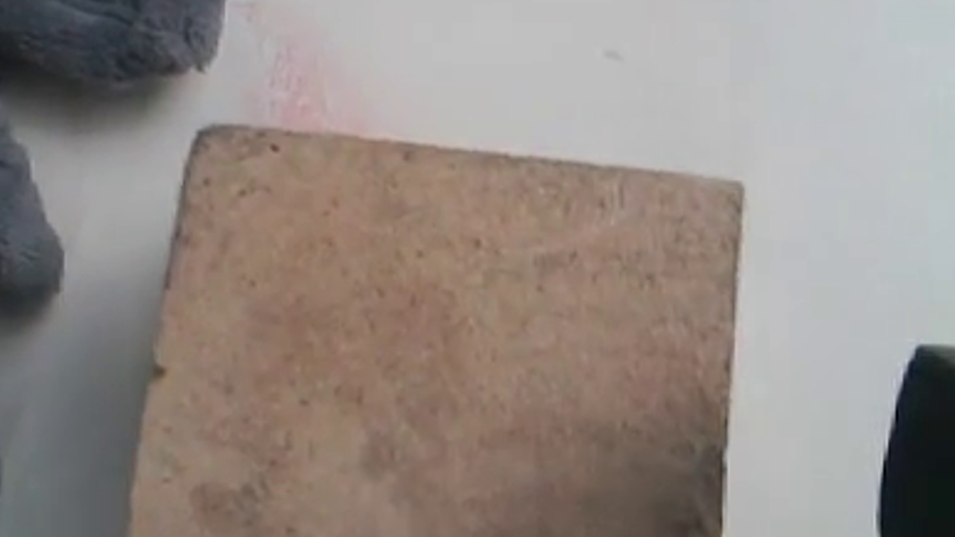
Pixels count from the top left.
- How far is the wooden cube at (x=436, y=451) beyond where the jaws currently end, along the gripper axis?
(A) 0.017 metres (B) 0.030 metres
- (B)
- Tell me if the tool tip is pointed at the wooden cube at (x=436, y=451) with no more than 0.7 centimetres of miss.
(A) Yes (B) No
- (B)
